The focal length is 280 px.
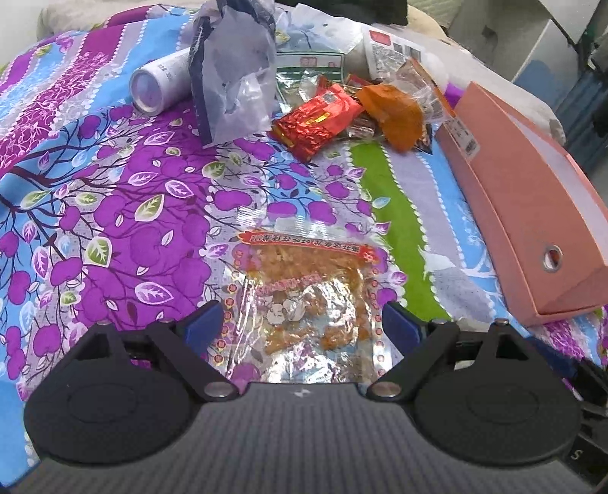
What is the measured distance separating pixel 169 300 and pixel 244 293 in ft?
0.15

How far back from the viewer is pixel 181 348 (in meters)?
0.08

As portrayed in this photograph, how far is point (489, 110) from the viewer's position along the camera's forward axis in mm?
282

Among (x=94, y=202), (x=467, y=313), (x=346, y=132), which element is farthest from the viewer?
(x=346, y=132)

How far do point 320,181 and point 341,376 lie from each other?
0.18m

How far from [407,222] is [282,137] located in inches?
5.98

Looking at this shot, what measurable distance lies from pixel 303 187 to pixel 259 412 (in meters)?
0.21

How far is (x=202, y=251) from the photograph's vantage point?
7.04 inches

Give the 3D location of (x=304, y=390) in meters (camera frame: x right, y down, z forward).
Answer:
(0.000, 0.035, 0.061)

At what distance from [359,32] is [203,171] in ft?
1.04

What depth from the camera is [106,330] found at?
0.08 m

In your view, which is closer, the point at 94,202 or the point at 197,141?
the point at 94,202

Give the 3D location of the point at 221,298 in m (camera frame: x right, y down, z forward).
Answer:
(-0.049, 0.035, 0.165)

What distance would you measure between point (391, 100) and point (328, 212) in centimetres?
17.3

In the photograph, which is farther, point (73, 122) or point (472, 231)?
point (472, 231)

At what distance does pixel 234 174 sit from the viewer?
229mm

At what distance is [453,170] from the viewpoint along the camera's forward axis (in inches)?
13.81

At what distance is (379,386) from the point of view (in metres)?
0.06

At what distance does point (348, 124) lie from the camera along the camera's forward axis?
29.4 centimetres

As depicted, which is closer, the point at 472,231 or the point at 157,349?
the point at 157,349

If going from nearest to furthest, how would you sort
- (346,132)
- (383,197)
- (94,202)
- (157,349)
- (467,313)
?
(157,349) < (94,202) < (467,313) < (383,197) < (346,132)

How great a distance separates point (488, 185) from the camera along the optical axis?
28.8 cm

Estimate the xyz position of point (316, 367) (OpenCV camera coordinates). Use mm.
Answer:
(8, 73, 153)
